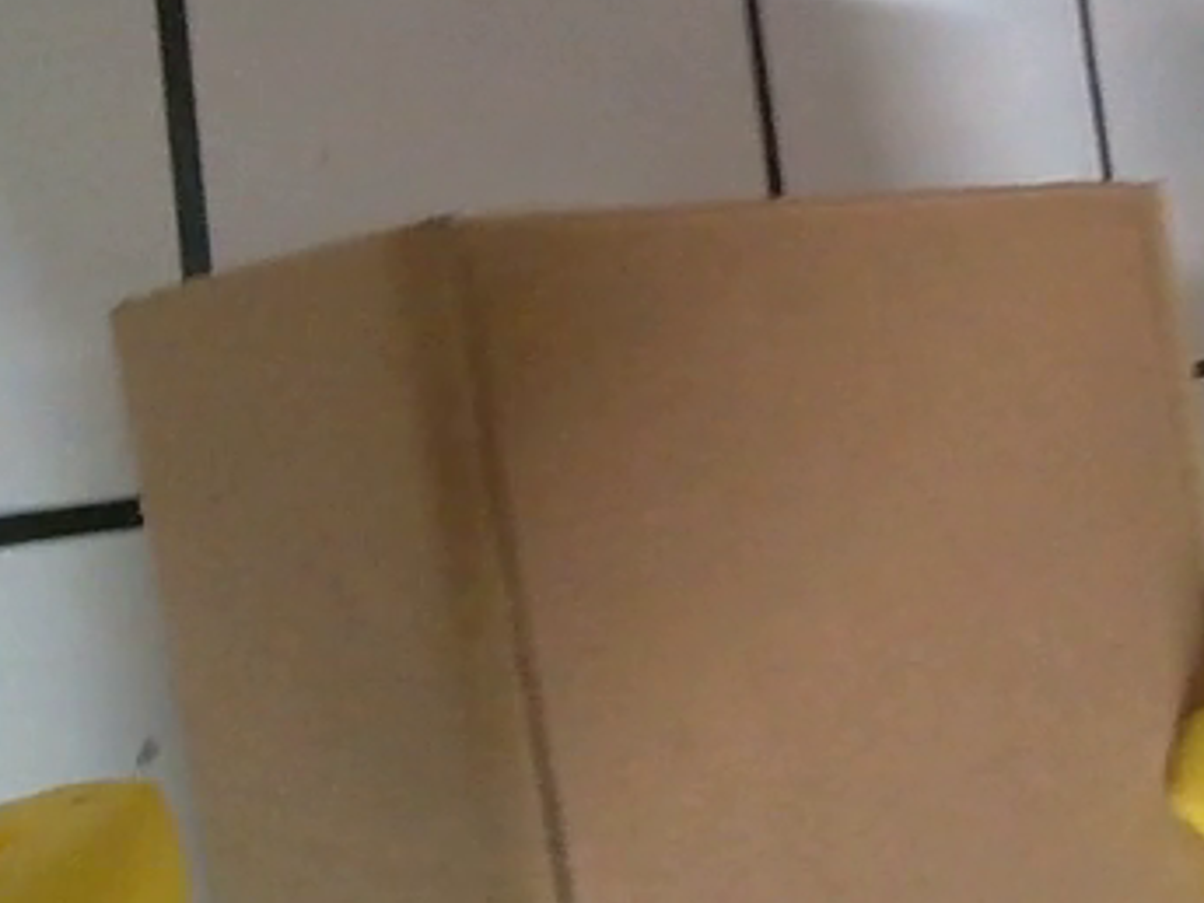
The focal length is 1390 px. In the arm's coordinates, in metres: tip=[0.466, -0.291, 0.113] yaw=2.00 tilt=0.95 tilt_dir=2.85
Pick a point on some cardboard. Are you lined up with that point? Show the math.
Cardboard: at (701, 600)
Spot straight below the gripper: (516, 801)
Gap right in the image ≈ 0.018 m
Gap up in the image ≈ 0.017 m
Image right, in the arm's axes = (cos(yaw), sin(yaw)) = (cos(2.00), sin(2.00)) = (-0.416, 0.909)
Image up, in the arm's axes = (-sin(yaw), cos(yaw)) = (-0.909, -0.416)
Move = gap right × image right + gap up × image up = 0.018 × (-0.416, 0.909) + 0.017 × (-0.909, -0.416) = (-0.023, 0.009) m
New position = tip + move = (0.466, -0.291) + (-0.023, 0.009) = (0.443, -0.282) m
Distance to move = √((-0.023)² + 0.009²) = 0.025 m
Lined up (within 0.02 m)? 0.025 ≥ 0.02, so no
